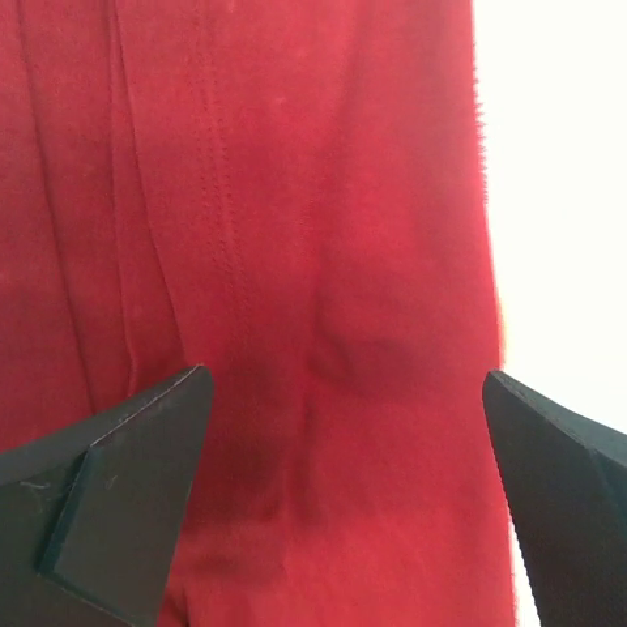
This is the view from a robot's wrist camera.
What's the approach-axis offset to the red cloth at (234, 186) from the fingertips, in inches? Answer: About 2 inches.
Camera view: the red cloth at (234, 186) left or right of the gripper? Answer: Should be left.
